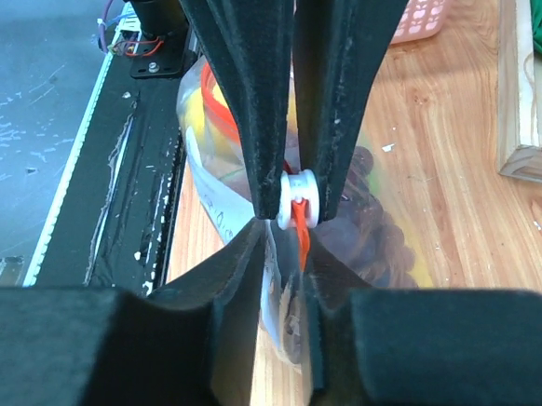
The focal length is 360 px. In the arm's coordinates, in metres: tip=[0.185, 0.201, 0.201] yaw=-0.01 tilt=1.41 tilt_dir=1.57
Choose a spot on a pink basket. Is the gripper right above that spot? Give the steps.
Pink basket: at (429, 5)
Where the gripper would land: (279, 227)
Offset right in the picture ~ 0.154 m
Offset up in the picture ~ 0.321 m
Picture right, in the arm's axes = (cos(yaw), sin(yaw)) = (cos(-0.01), sin(-0.01)) = (1.000, -0.010)
Picture up, in the arm's axes = (-sin(yaw), cos(yaw)) = (0.010, 1.000)
Move = offset right * picture right + offset up * picture up = 0.154 * (1.000, -0.010) + 0.321 * (0.010, 1.000) = (0.157, 0.319) m
Goal = tip + move = (0.185, 0.201) + (0.157, 0.319) = (0.342, 0.520) m
Length of the move = sqrt(0.157**2 + 0.319**2) = 0.356 m
Lined up (within 0.02 m)? 0.356 >= 0.02, so no
